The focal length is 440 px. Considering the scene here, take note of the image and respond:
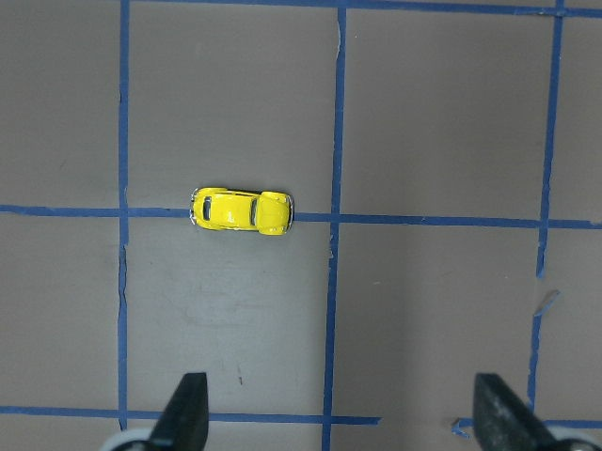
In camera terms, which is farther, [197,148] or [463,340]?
[463,340]

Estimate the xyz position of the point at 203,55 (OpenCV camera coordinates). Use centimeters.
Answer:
(-11.3, -18.2, 47.4)

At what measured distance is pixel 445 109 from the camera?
48.6cm

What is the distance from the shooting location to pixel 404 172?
0.494m

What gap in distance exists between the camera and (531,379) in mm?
526

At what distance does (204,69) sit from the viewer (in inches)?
18.72

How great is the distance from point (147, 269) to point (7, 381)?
21.4 centimetres

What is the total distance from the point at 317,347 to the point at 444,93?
1.054 ft

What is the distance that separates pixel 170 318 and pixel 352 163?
27.3 cm

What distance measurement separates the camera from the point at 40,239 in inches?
19.45

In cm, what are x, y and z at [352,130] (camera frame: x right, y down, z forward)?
(4.8, -10.4, 48.7)

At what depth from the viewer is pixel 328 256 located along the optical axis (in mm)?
504

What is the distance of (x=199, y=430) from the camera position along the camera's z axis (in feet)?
0.412

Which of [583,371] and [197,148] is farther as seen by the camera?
[583,371]

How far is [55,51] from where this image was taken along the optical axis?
1.541 feet

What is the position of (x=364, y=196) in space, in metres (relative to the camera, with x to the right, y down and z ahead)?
(0.063, -0.031, 0.497)

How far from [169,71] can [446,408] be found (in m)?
0.501

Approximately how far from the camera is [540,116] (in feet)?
1.605

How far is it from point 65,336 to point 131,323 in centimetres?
7.8

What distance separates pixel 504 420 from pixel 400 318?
0.404 m

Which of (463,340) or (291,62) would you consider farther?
(463,340)
